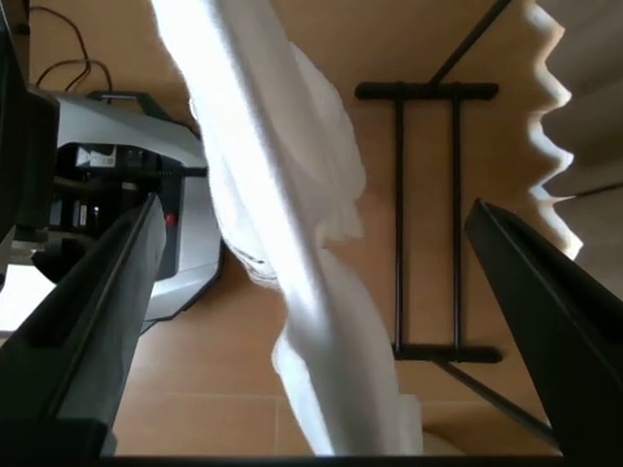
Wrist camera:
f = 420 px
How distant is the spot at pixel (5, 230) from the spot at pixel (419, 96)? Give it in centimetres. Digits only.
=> 115.1
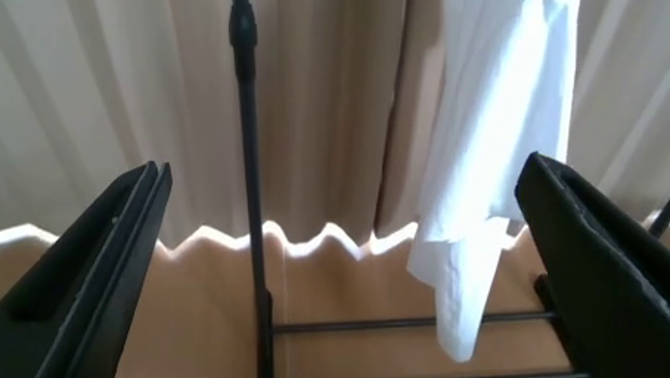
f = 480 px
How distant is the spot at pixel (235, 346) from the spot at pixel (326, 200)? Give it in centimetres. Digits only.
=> 46.0
